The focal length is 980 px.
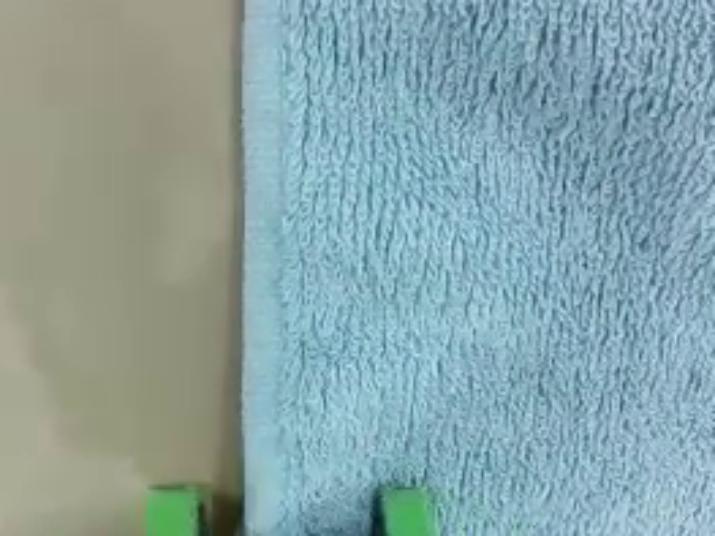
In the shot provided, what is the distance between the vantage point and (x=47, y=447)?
0.142 m

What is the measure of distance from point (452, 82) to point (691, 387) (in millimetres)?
65

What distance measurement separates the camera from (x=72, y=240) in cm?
13.2

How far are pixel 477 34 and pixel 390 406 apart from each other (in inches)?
2.23

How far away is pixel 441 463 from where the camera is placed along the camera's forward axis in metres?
0.153

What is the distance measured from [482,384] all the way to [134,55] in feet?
0.233

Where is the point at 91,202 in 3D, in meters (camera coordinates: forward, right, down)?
(0.130, -0.036, -0.009)

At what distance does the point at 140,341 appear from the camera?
138 millimetres

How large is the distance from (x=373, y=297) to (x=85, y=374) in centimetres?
4.3

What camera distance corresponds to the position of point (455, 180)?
0.451ft

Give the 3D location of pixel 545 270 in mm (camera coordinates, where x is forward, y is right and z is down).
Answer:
(144, 28, 0)

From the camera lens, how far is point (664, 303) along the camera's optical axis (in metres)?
0.150

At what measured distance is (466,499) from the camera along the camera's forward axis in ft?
0.514

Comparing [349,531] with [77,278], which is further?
[349,531]

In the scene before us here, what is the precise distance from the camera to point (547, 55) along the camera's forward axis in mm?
132

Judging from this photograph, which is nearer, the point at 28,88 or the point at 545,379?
the point at 28,88

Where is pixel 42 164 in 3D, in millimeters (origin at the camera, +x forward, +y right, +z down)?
(127, -42, -14)

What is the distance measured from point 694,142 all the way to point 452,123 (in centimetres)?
3.7

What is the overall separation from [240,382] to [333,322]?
0.053 feet

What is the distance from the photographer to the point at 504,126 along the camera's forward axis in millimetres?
138
